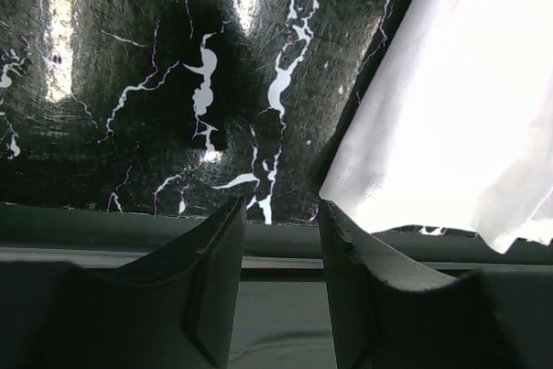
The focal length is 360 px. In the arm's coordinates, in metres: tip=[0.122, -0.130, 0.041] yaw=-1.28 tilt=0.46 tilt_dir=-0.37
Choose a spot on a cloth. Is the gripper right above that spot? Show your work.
Cloth: at (459, 140)
Where the gripper would land: (261, 168)
Gap right in the image ≈ 0.118 m
Gap up in the image ≈ 0.002 m
Image right, in the arm's axes = (cos(yaw), sin(yaw)) = (cos(-1.28), sin(-1.28)) = (0.287, -0.958)
Image up, in the arm's axes = (-sin(yaw), cos(yaw)) = (0.958, 0.287)
Move = gap right × image right + gap up × image up = 0.118 × (0.287, -0.958) + 0.002 × (0.958, 0.287) = (0.036, -0.112) m
Goal = tip + move = (0.122, -0.130) + (0.036, -0.112) = (0.158, -0.242) m
Length of the move = √(0.036² + (-0.112)²) = 0.118 m
Lined up (within 0.02 m)? 0.118 ≥ 0.02, so no
